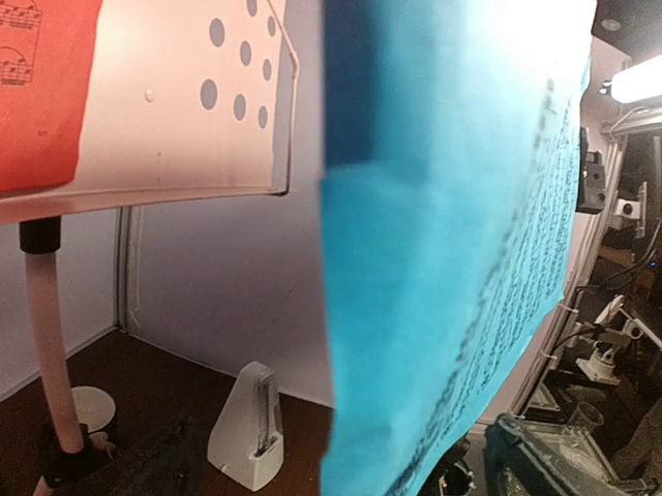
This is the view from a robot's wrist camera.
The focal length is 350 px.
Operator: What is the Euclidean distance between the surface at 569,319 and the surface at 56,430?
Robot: Around 82.7 cm.
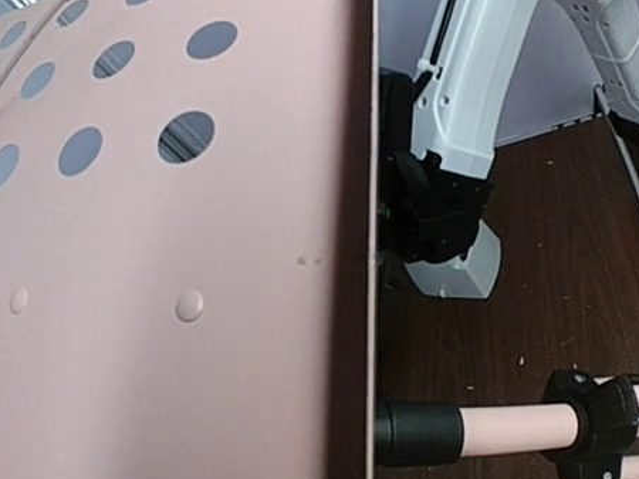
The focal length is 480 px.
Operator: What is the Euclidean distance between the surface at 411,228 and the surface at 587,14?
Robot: Around 24.8 cm.
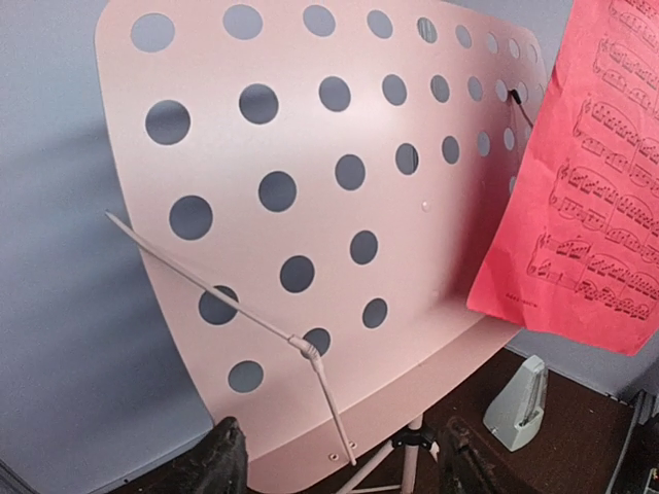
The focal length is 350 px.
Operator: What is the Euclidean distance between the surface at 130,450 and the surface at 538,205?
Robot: Around 81.7 cm.
